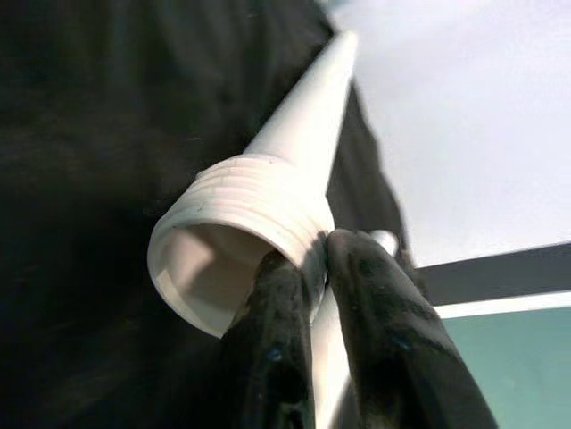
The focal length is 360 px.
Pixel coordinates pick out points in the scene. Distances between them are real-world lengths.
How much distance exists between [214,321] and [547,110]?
1.528 feet

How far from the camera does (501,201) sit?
1.489ft

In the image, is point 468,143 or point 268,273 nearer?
point 268,273

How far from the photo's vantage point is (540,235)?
450mm

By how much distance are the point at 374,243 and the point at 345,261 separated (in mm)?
12

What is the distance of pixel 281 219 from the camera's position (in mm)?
89

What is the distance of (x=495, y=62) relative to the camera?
1.344ft

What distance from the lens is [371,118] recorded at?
0.471m

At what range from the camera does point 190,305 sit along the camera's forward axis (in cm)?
10.1

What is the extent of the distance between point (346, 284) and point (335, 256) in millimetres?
10

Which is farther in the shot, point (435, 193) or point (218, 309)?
point (435, 193)

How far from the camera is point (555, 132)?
414 mm

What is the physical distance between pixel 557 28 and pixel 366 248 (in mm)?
454

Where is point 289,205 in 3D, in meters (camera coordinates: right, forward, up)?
(0.001, 0.093, 0.001)

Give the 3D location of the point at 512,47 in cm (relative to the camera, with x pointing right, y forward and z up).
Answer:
(25.3, 40.1, 18.2)

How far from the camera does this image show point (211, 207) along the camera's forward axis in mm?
85
